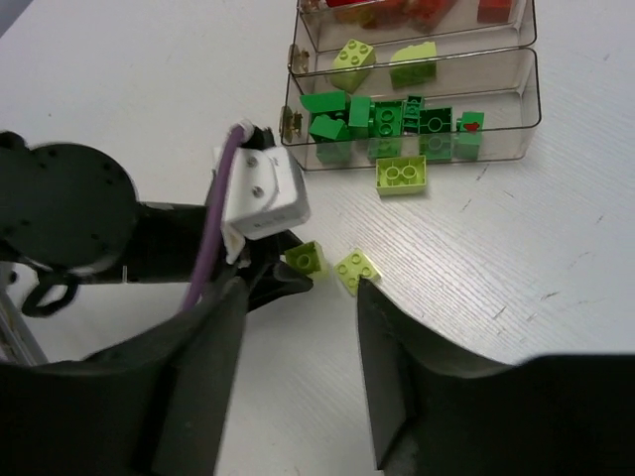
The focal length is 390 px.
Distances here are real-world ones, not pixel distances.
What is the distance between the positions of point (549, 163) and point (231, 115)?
357mm

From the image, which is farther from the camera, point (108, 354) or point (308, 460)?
point (308, 460)

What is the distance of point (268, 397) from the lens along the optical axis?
14.74 inches

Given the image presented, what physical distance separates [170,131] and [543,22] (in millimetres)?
449

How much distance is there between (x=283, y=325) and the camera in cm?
39.0

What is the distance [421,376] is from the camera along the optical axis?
0.205 ft

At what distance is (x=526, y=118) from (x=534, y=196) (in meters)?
0.075

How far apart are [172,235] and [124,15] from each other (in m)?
0.545

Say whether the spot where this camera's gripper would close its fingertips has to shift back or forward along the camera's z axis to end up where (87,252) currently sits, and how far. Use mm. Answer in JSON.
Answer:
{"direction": "forward", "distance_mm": 25}

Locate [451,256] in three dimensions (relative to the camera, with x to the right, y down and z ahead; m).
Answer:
(0.125, 0.012, 0.361)

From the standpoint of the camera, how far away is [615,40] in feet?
1.220

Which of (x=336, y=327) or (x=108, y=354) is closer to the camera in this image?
(x=108, y=354)

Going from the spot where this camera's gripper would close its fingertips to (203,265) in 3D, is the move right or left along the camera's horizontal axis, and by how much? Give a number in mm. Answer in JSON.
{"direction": "left", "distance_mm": 56}

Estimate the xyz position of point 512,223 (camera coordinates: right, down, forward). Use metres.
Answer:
(0.178, -0.019, 0.354)

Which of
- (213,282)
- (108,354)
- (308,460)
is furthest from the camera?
(308,460)

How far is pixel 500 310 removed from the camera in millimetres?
337

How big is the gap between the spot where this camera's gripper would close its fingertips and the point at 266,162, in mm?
86

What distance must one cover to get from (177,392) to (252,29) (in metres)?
0.544

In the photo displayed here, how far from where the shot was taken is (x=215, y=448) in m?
0.106

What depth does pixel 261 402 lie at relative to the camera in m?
0.375

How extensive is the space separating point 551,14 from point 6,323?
0.728m

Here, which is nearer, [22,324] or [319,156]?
[319,156]

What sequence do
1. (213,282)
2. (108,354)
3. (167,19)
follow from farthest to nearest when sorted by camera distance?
(167,19)
(213,282)
(108,354)

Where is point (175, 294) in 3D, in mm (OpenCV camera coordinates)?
(-161, 57, 437)

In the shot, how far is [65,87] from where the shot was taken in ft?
1.962

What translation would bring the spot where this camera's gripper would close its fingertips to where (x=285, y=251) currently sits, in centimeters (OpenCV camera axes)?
(-2.3, -1.0, 20.6)

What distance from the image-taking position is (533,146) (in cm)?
36.7
